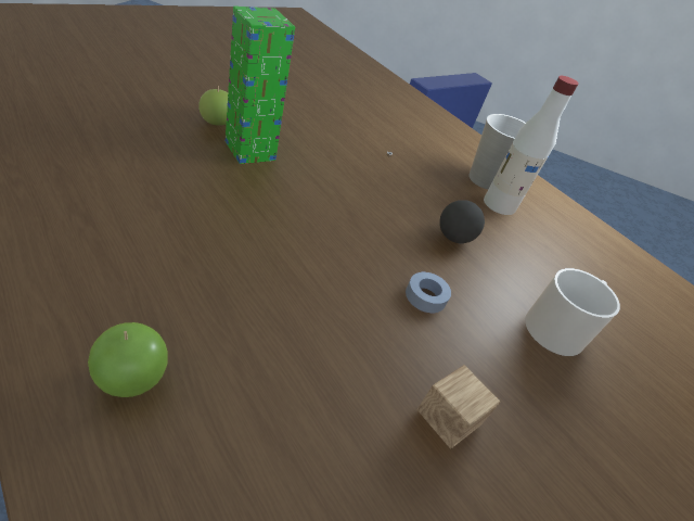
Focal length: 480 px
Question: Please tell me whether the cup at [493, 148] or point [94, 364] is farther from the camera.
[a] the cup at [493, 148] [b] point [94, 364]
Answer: a

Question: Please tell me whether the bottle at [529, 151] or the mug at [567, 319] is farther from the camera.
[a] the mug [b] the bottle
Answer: b

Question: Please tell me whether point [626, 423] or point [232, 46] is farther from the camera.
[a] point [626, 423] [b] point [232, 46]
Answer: b

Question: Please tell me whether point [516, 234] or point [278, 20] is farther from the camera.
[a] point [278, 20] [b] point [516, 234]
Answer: b

